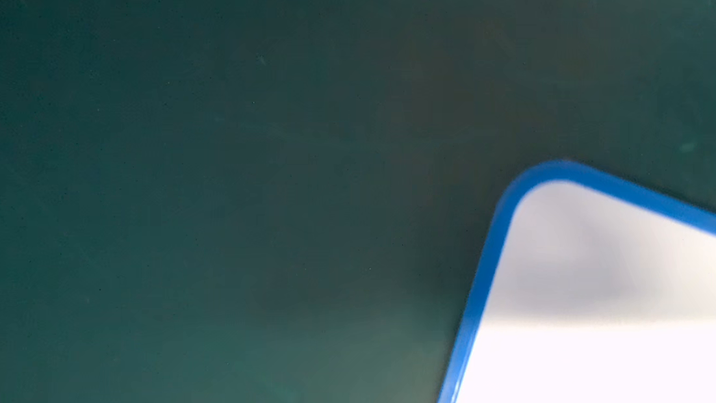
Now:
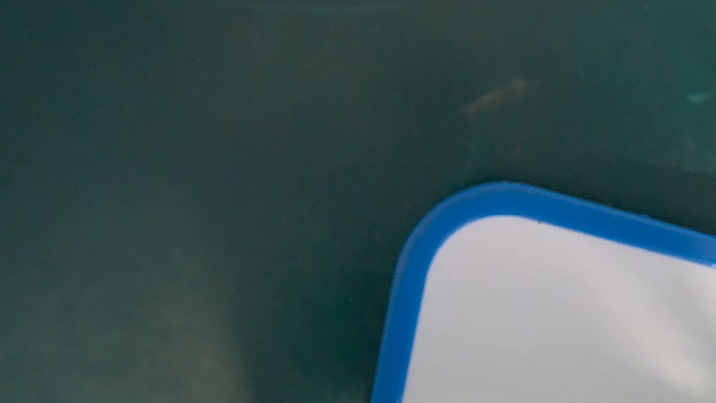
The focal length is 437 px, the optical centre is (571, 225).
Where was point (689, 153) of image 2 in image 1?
[688, 184]
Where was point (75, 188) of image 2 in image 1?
[347, 250]
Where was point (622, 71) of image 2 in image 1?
[632, 139]
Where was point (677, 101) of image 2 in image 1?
[673, 151]
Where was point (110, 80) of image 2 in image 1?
[363, 192]
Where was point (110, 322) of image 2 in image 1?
[360, 323]
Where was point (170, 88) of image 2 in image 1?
[388, 192]
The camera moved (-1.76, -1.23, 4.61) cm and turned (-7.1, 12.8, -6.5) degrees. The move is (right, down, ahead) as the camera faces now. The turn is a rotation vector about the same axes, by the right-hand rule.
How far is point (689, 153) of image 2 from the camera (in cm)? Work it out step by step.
Match in image 1: (688, 184)
Lens distortion: small
Without the rotation = (688, 184) rotated by (7.1, -12.8, 6.5) degrees = (596, 139)
Disparity in x = 596 - 689 = -93 px
Pixels from centre = 596 - 571 = 25 px
Depth = (focal length × move right - pixels from centre × move ahead) / disparity = (437 × (-1.76) - 25 × 4.61) / (-93) = (-769.12 - 115.25) / (-93) = -884.37 / (-93) = 9.5 cm
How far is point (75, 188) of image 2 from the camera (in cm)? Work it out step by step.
Match in image 1: (347, 250)
Lens distortion: small
Without the rotation = (347, 250) rotated by (7.1, -12.8, 6.5) degrees = (205, 159)
Disparity in x = 205 - 75 = 130 px
Pixels from centre = 205 - 571 = -366 px
Depth = (focal length × move right - pixels from centre × move ahead) / disparity = (437 × (-1.76) - (-366) × 4.61) / 130 = (-769.12 - (-1687.26)) / 130 = 918.14 / 130 = 7.1 cm
